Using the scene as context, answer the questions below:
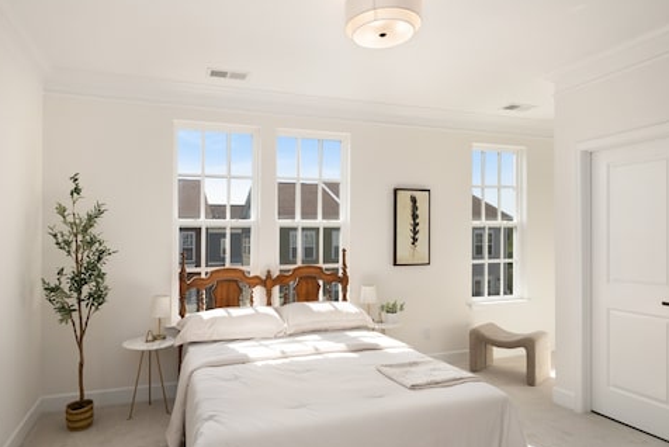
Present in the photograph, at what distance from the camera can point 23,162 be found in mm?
2915

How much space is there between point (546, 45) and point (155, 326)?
3879mm

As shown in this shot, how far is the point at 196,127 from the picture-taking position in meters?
4.01

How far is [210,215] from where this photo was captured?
160 inches

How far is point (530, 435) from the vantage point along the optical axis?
3236 mm

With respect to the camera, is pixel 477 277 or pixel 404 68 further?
pixel 477 277

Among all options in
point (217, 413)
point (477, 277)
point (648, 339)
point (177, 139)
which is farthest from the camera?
point (477, 277)

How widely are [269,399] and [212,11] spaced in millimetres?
2312

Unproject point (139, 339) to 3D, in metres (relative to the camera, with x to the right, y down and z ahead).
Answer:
(-1.67, 0.99, 3.46)

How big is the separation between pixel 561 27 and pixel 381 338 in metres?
2.53

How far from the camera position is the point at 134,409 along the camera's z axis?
11.3 feet

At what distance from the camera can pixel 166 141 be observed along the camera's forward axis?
3.82 meters

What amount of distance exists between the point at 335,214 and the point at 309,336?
60.1 inches

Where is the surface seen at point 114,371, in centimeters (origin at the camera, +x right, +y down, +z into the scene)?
(-195, 132, 357)

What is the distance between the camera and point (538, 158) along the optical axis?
5539 mm

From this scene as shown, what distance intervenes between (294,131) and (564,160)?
8.12 ft

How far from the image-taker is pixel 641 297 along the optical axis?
3.41m

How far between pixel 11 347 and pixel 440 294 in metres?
4.06

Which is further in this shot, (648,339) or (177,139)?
(177,139)

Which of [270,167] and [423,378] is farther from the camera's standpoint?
[270,167]

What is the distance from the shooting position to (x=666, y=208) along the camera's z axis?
10.8ft

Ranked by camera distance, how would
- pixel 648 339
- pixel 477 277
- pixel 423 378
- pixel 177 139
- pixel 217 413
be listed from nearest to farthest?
pixel 217 413 < pixel 423 378 < pixel 648 339 < pixel 177 139 < pixel 477 277

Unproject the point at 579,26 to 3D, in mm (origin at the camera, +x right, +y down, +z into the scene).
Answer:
(1608, -1303, 3038)
